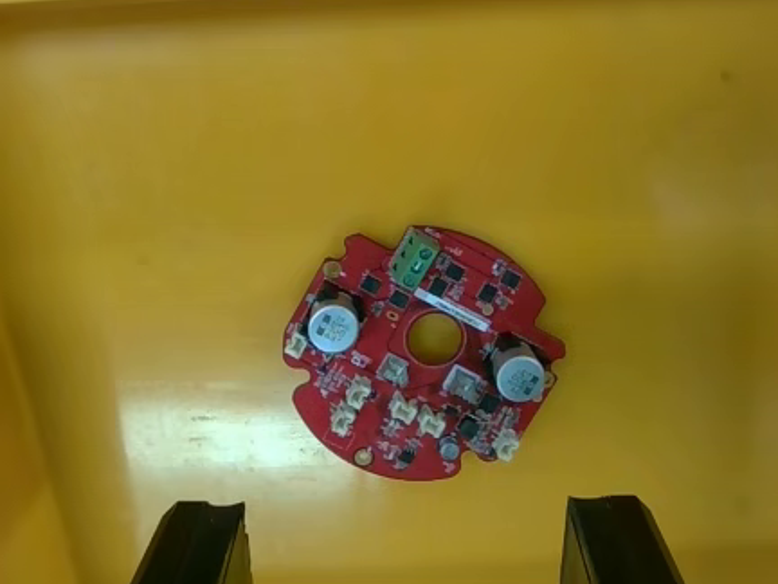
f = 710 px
> How wide must the gripper open to fit around the board?
roughly 9.0 cm
> Quick one: depth of the board?
roughly 24.4 cm
